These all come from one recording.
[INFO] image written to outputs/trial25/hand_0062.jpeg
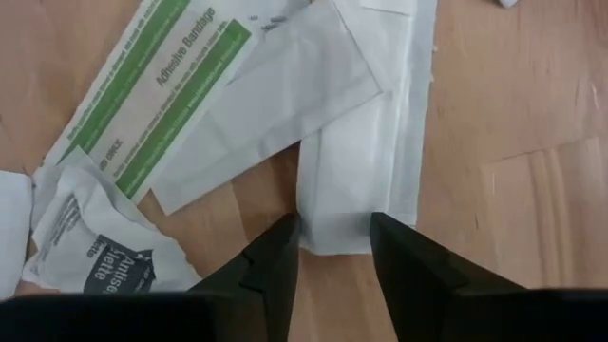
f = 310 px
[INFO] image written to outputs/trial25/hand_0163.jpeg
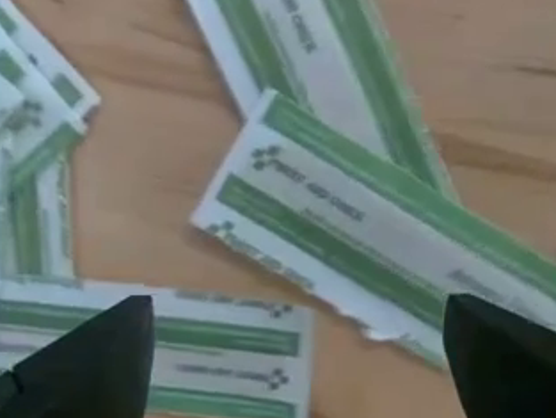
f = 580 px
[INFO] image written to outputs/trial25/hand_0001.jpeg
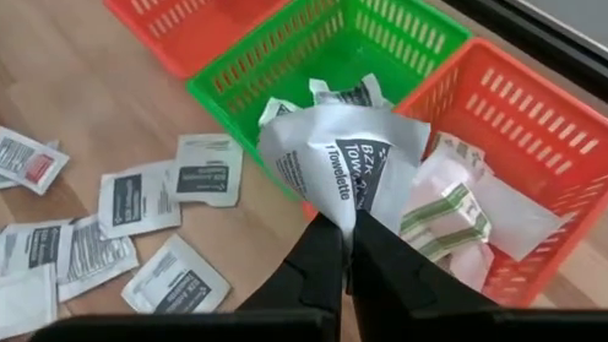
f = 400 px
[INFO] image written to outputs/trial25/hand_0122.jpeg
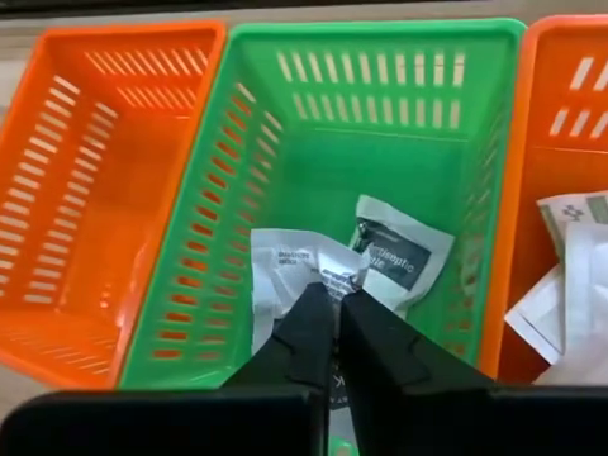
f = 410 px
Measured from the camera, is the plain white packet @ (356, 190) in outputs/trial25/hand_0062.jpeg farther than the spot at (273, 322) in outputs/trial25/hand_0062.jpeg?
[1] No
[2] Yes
2

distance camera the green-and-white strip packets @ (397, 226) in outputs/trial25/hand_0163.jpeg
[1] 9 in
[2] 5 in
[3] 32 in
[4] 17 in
2

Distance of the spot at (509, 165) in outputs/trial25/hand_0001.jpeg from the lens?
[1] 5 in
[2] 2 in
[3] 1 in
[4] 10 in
4

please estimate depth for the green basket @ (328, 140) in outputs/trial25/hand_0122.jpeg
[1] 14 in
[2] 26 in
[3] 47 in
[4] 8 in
4

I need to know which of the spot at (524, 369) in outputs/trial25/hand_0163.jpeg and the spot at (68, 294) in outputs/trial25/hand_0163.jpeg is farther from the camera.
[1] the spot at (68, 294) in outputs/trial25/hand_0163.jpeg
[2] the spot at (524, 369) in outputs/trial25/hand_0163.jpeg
1

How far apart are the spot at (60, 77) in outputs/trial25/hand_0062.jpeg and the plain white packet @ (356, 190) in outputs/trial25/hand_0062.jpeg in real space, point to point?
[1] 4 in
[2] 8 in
1

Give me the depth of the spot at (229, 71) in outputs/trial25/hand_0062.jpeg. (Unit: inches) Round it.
4 in

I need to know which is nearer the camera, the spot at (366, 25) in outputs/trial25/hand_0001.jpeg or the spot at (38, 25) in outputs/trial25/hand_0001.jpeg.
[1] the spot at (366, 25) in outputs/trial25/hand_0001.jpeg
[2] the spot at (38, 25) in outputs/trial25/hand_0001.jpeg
1

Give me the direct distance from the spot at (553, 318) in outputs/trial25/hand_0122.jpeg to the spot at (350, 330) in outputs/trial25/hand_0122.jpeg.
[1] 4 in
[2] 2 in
1

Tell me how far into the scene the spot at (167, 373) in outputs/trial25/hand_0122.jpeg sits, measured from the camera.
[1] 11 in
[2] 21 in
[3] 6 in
3

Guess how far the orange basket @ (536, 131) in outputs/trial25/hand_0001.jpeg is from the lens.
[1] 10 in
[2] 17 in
1

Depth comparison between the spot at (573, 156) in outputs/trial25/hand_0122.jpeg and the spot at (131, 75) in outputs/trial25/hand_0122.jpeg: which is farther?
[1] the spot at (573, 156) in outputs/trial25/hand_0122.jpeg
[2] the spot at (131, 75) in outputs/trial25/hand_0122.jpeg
2

